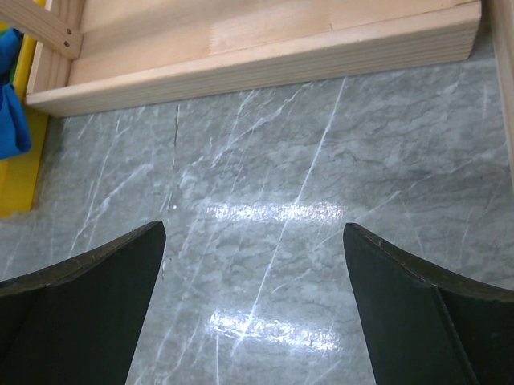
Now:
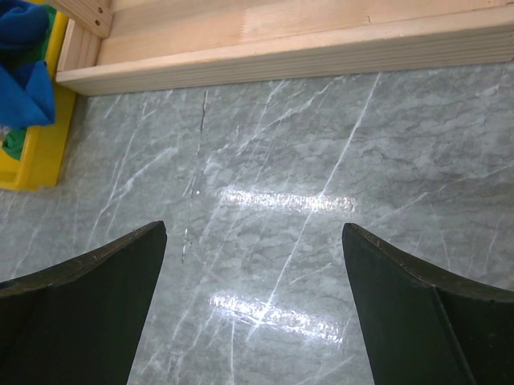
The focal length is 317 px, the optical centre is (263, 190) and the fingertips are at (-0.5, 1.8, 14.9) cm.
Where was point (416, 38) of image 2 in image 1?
[374, 42]
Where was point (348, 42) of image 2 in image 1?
[311, 49]
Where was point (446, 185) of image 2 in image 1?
[416, 183]
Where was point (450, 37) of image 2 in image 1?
[407, 39]
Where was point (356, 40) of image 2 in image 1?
[318, 47]
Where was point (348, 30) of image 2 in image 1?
[311, 38]
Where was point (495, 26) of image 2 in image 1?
[447, 27]
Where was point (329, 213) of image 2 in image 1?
[305, 218]
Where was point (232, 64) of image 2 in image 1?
[201, 77]
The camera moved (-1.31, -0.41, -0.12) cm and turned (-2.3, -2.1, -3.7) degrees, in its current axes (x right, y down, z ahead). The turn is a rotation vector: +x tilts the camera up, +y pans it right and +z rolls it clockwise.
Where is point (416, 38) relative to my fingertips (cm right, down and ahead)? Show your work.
Same point in image 1: (374, 42)
Lens distortion: small
With the camera's turn undone = (374, 42) rotated by (2.3, 2.1, 3.7) degrees = (400, 32)
Disparity in x = 400 - 416 = -16 px
Pixels from centre = 400 - 263 = 137 px
Depth = (focal length * move right - pixels from centre * move ahead) / disparity = (317 * (-1.31) - 137 * (-0.12)) / (-16) = (-415.27 - (-16.44)) / (-16) = -398.83 / (-16) = 24.9 cm
Right of the camera: about 12.2 cm
Down from the camera: about -12.1 cm
From the fingertips = (right, down, depth) - fingertips = (12.2, -12.1, 24.9) - (-0.5, 1.8, 14.9) = (12.7, -13.9, 10.0) cm
Would closing now pinch that exact spot? no
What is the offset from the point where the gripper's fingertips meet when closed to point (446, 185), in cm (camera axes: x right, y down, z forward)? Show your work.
Same point in image 1: (416, 183)
Lens distortion: small
With the camera's turn undone = (416, 183) rotated by (2.3, 2.1, 3.7) degrees = (431, 180)
Disparity in x = 431 - 446 = -15 px
Pixels from centre = 431 - 263 = 168 px
Depth = (focal length * move right - pixels from centre * move ahead) / disparity = (317 * (-1.31) - 168 * (-0.12)) / (-15) = (-415.27 - (-20.16)) / (-15) = -395.11 / (-15) = 26.3 cm
Right of the camera: about 15.4 cm
Down from the camera: about -0.4 cm
From the fingertips = (right, down, depth) - fingertips = (15.4, -0.4, 26.3) - (-0.5, 1.8, 14.9) = (15.9, -2.2, 11.4) cm
Would closing now pinch that exact spot? no
